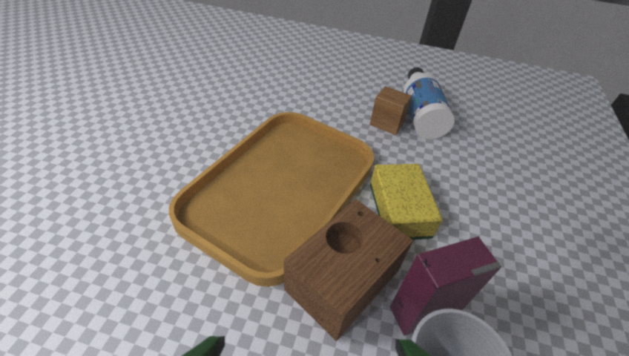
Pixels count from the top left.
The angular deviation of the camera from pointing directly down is 43 deg.
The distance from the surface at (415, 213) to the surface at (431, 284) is 140 mm.
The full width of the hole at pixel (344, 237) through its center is 38 mm.
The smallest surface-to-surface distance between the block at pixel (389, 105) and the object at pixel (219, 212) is 66 mm.
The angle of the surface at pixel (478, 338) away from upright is 8 deg.
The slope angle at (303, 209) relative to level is 0 deg.
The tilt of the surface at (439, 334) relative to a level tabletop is 82 deg.
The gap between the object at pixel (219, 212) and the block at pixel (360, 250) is 4 mm.
